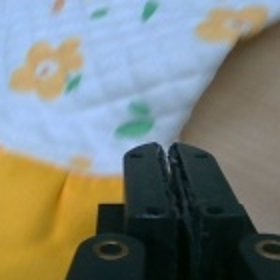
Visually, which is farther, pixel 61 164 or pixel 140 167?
pixel 61 164

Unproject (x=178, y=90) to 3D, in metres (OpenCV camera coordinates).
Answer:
(0.014, -0.017, 0.157)

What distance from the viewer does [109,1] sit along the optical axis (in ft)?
0.62

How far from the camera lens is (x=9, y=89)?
161 mm

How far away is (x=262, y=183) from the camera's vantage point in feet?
0.50

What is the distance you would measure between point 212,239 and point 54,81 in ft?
0.34

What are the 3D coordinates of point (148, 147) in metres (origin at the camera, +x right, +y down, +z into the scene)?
(0.002, 0.002, 0.110)

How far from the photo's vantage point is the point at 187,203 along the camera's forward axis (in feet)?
0.28

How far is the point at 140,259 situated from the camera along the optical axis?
0.07 m

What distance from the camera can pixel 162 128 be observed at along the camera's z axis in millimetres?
152

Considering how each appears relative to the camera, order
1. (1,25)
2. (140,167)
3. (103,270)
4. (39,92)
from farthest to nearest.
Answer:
(1,25) > (39,92) > (140,167) > (103,270)

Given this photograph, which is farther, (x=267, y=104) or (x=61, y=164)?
(x=267, y=104)

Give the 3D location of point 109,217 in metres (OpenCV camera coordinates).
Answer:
(-0.006, 0.016, 0.089)

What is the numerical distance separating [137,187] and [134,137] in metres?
0.06

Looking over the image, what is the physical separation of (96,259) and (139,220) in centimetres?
1.2

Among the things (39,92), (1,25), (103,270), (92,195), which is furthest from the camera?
(1,25)

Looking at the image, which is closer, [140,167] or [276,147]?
[140,167]

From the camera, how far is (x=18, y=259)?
103 millimetres

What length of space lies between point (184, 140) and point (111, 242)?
97 millimetres

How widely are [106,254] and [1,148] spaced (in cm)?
8.5

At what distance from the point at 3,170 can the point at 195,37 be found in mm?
85

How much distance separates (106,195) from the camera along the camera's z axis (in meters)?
0.12

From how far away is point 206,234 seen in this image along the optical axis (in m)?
0.07
